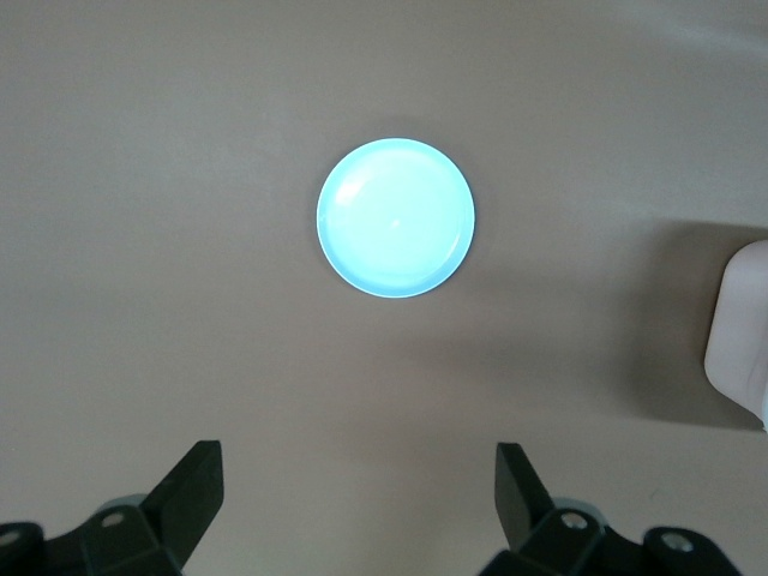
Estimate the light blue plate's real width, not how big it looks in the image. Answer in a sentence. Measured across, the light blue plate comes to 0.186 m.
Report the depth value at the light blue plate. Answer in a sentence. The z-distance from the camera to the light blue plate is 0.557 m.
